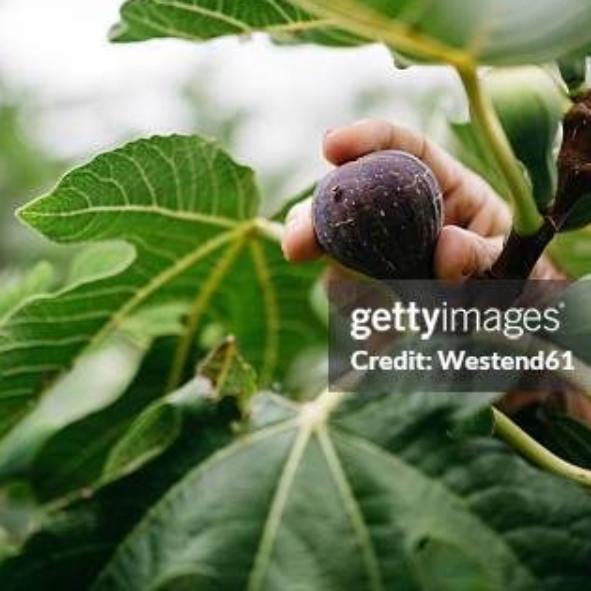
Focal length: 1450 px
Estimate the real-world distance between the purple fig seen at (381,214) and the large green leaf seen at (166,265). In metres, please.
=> 0.134 m.
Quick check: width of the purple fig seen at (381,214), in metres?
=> 0.042 m.
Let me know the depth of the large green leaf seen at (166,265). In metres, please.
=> 0.569 m.
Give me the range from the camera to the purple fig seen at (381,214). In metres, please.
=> 0.458 m.
